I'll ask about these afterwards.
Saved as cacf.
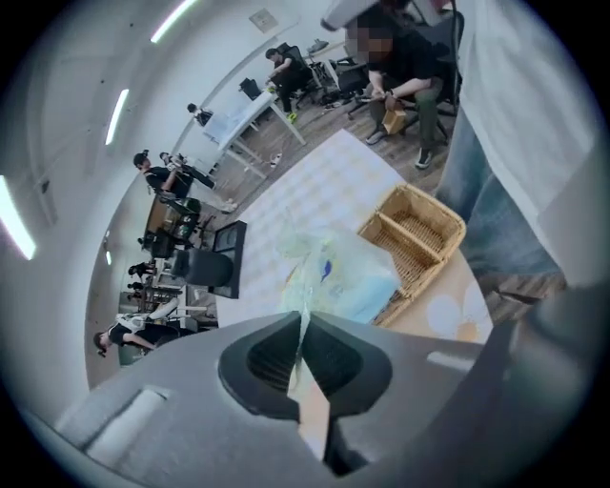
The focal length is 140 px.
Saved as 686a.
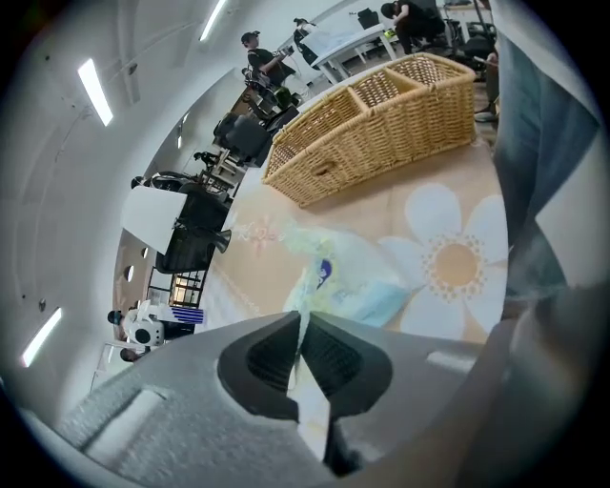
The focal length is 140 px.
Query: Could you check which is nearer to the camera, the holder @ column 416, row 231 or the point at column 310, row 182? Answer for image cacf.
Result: I'd say the holder @ column 416, row 231.
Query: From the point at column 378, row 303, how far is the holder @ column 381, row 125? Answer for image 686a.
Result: Approximately 7.2 in.
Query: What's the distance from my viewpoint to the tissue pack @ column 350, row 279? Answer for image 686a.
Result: About 6.3 in from the camera.
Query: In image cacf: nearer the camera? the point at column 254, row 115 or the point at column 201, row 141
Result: Pretty sure it's the point at column 254, row 115.
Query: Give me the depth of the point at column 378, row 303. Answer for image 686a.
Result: I'd say 5.2 in.
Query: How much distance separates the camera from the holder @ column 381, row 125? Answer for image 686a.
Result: Its depth is about 4.4 in.
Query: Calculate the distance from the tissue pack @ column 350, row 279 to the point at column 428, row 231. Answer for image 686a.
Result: About 3.9 in, straight-line.
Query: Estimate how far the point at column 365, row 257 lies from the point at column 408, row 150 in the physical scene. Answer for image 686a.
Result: About 5.5 in apart.
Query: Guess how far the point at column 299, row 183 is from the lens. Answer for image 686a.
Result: About 8.1 in from the camera.
